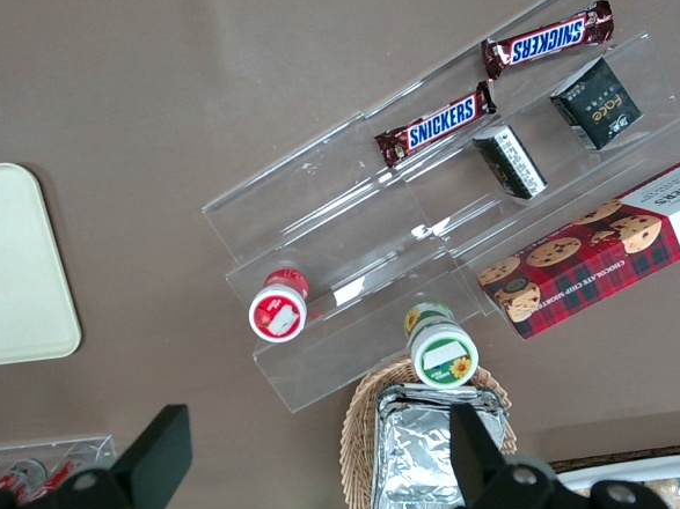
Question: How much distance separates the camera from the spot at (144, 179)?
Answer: Close to 56.5 centimeters.

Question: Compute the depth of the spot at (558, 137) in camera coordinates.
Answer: Maybe 55.4 centimeters.

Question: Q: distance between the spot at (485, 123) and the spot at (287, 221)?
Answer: Roughly 25.7 centimeters.

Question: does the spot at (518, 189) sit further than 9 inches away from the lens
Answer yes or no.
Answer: yes

